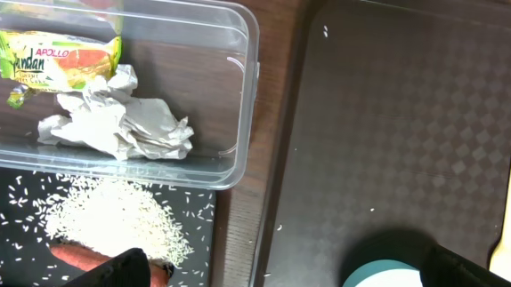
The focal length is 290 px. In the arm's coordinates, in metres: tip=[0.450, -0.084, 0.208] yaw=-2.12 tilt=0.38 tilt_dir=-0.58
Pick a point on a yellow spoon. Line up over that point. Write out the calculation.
Yellow spoon: at (505, 260)
Spot straight below the gripper: (279, 176)
Gap right in the image ~ 0.244 m
Gap up in the image ~ -0.088 m
Image right, in the arm's axes = (cos(yaw), sin(yaw)) = (cos(-2.12), sin(-2.12)) = (-0.522, -0.853)
Image up, in the arm's axes = (-sin(yaw), cos(yaw)) = (0.853, -0.522)
Move = gap right * image right + gap up * image up = 0.244 * (-0.522, -0.853) + (-0.088) * (0.853, -0.522) = (-0.202, -0.162) m
Goal = tip + move = (0.450, -0.084) + (-0.202, -0.162) = (0.248, -0.246) m
Distance to move = sqrt((-0.202)**2 + (-0.162)**2) = 0.259 m
Lined up before moving (within 0.02 m)? 0.259 >= 0.02, so no
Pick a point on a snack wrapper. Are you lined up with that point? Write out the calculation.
Snack wrapper: at (52, 61)
Spot straight below the gripper: (279, 176)
Gap right in the image ~ -0.221 m
Gap up in the image ~ 0.113 m
Image right, in the arm's axes = (cos(yaw), sin(yaw)) = (cos(-2.12), sin(-2.12)) = (-0.522, -0.853)
Image up, in the arm's axes = (-sin(yaw), cos(yaw)) = (0.853, -0.522)
Move = gap right * image right + gap up * image up = -0.221 * (-0.522, -0.853) + 0.113 * (0.853, -0.522) = (0.212, 0.130) m
Goal = tip + move = (0.450, -0.084) + (0.212, 0.130) = (0.662, 0.046) m
Distance to move = sqrt(0.212**2 + 0.130**2) = 0.249 m
Lined up (within 0.02 m)? 0.249 >= 0.02, so no
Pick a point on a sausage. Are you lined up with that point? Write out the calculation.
Sausage: at (77, 256)
Spot straight below the gripper: (279, 176)
Gap right in the image ~ -0.216 m
Gap up in the image ~ -0.088 m
Image right, in the arm's axes = (cos(yaw), sin(yaw)) = (cos(-2.12), sin(-2.12)) = (-0.522, -0.853)
Image up, in the arm's axes = (-sin(yaw), cos(yaw)) = (0.853, -0.522)
Move = gap right * image right + gap up * image up = -0.216 * (-0.522, -0.853) + (-0.088) * (0.853, -0.522) = (0.038, 0.230) m
Goal = tip + move = (0.450, -0.084) + (0.038, 0.230) = (0.488, 0.146) m
Distance to move = sqrt(0.038**2 + 0.230**2) = 0.233 m
Lined up (within 0.02 m)? 0.233 >= 0.02, so no
